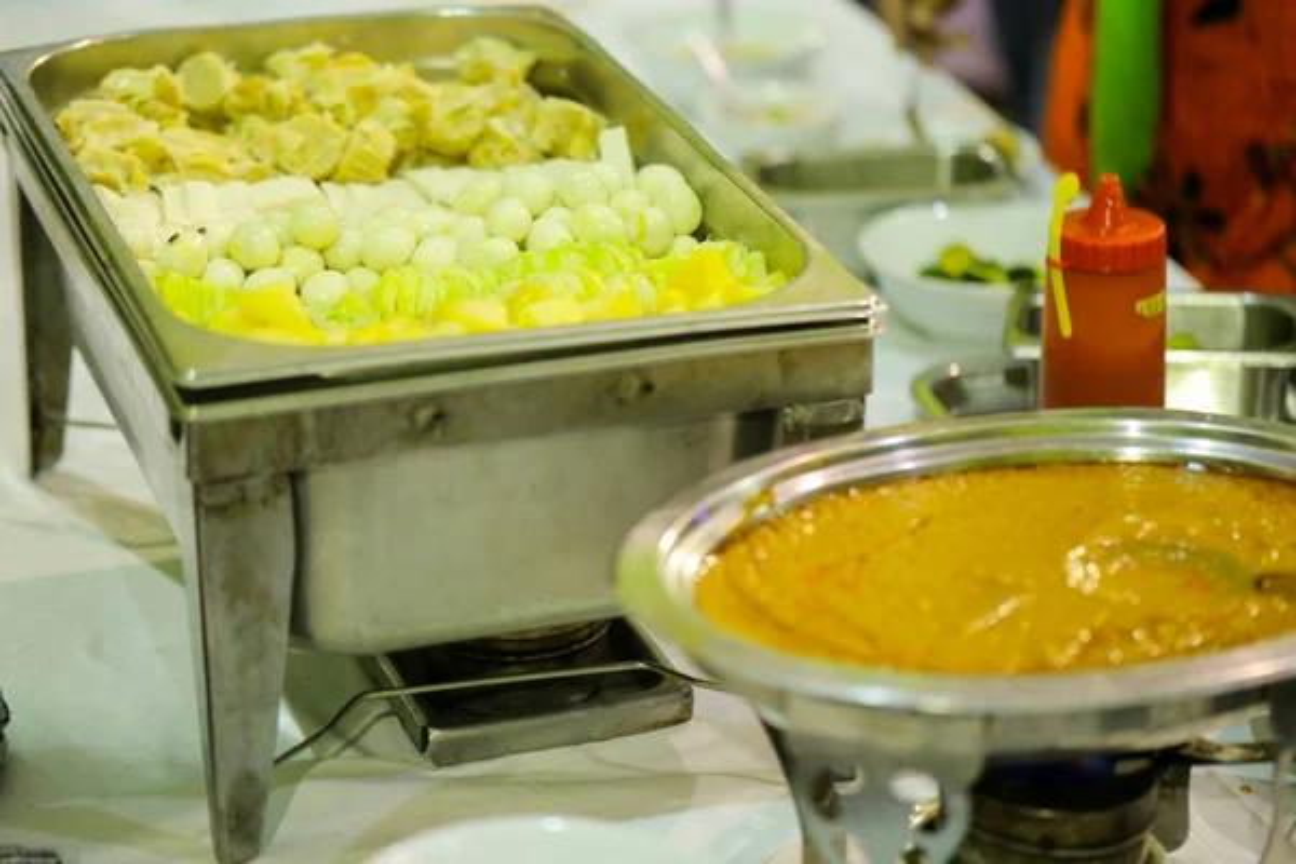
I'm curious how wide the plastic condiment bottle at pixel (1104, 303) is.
~0.07 metres

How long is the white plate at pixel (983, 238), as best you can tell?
~0.23 metres

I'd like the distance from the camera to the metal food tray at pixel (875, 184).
~2.23 metres

